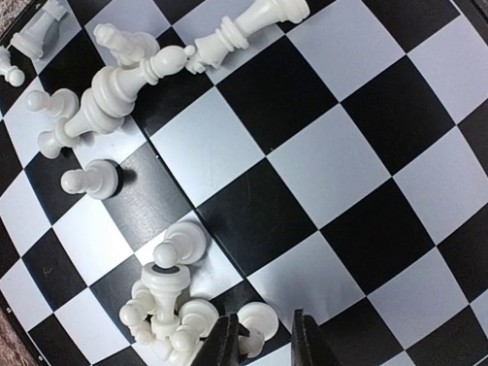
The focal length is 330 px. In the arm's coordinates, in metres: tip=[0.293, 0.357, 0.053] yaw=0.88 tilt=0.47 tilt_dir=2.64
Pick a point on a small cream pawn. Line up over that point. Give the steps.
Small cream pawn: at (257, 316)
Going straight down, the gripper lands at: (270, 306)
Gap right in the picture ≈ -0.005 m
Gap up in the picture ≈ -0.004 m
Picture right, in the arm's axes = (cos(yaw), sin(yaw)) = (cos(0.88), sin(0.88)) = (0.637, 0.771)
Picture up, in the arm's axes = (-sin(yaw), cos(yaw)) = (-0.771, 0.637)
Move = gap right · picture right + gap up · picture up = -0.005 · (0.637, 0.771) + (-0.004) · (-0.771, 0.637) = (0.000, -0.006) m
Target = tip + move = (0.293, 0.357) + (0.000, -0.006) = (0.293, 0.351) m
Length of the move = √(0.000² + (-0.006)²) = 0.006 m
Lined up before moving (within 0.02 m)? 0.006 < 0.02, so yes
